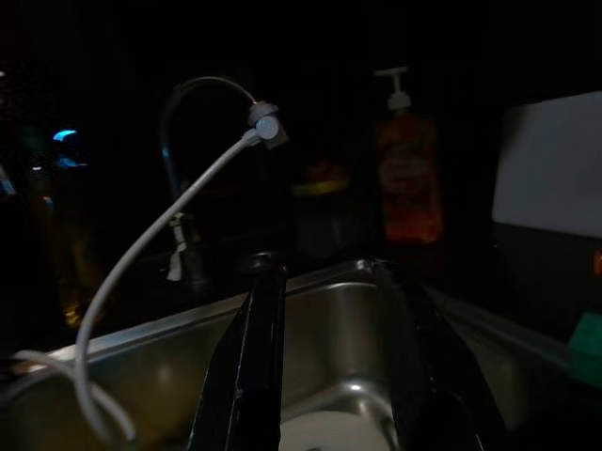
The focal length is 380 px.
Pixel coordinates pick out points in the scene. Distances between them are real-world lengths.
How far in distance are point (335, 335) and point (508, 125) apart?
46.8cm

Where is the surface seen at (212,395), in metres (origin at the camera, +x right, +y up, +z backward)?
(-0.015, -0.031, -0.063)

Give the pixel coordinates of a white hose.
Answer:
[149,232]

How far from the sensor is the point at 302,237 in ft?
2.214

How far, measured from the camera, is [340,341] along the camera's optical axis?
595 mm

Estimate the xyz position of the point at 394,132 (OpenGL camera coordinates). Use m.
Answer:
(0.151, 0.130, -0.593)

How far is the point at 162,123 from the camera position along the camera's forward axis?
0.532 meters

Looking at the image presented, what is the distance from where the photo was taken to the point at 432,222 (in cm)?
60.2

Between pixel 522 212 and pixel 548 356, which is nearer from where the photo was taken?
pixel 548 356

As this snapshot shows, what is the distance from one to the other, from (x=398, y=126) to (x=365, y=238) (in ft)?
0.675

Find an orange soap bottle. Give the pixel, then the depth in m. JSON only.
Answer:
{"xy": [407, 179], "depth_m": 0.597}

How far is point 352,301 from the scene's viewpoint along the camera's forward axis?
1.912 feet

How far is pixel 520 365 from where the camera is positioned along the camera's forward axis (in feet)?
1.117

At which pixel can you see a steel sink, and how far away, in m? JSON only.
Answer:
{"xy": [320, 318], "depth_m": 0.591}

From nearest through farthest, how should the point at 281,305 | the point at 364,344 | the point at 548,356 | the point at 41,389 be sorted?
1. the point at 281,305
2. the point at 548,356
3. the point at 41,389
4. the point at 364,344

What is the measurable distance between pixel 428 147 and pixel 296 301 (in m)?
0.315

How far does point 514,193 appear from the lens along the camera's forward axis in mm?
630

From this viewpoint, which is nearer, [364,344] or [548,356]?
[548,356]

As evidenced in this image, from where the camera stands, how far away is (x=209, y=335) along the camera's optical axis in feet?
1.795

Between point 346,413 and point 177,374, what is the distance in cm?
26.4
